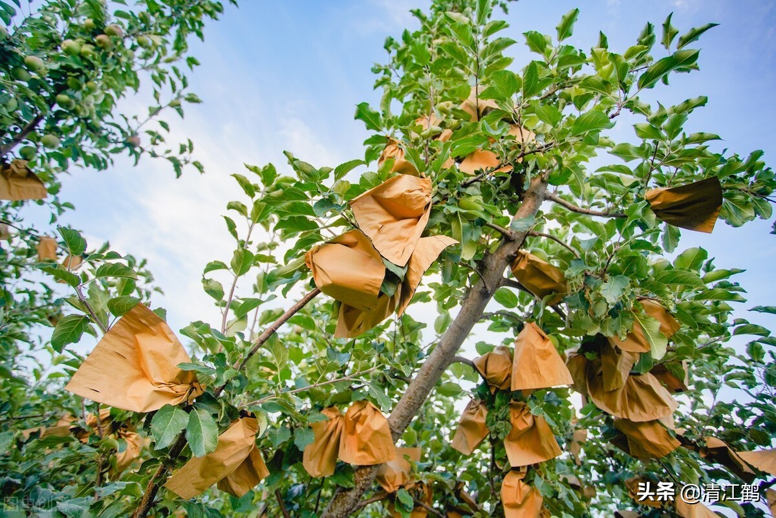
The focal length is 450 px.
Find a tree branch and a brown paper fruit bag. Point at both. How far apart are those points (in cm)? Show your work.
Tree branch: at (582, 209), depth ≈ 80.5 cm
Brown paper fruit bag: at (136, 365), depth ≈ 50.6 cm
Difference in the image plane ≈ 66.2 cm
Depth difference = 80.5 - 50.6 = 29.9 cm
Straight-line distance = √(difference in the image plane² + depth difference²) = √(66.2² + 29.9²) = 72.6 cm
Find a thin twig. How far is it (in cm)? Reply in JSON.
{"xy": [313, 386], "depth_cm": 66.7}
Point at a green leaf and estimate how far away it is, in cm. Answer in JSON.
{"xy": [667, 66], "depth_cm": 66.6}
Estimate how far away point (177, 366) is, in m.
0.515
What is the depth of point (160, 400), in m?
0.495
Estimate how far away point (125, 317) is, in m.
0.509
